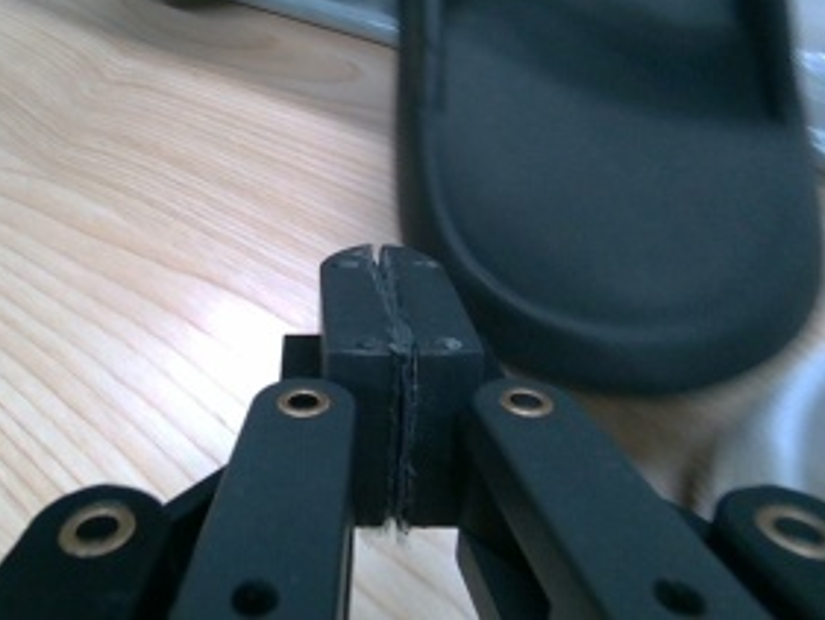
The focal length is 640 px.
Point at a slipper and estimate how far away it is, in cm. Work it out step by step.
Location: (609, 201)
Edges: (401, 156), (809, 150)
Span in pixels = √((809 − 401)² + (156 − 150)²) = 408 px
Real span ≈ 8.7 cm
Distance from the camera = focal length × real span / span in pixels = 640 × 8.7 / 408 = 13.6 cm
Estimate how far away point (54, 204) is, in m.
0.221
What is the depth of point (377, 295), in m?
0.092
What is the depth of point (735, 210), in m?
0.128
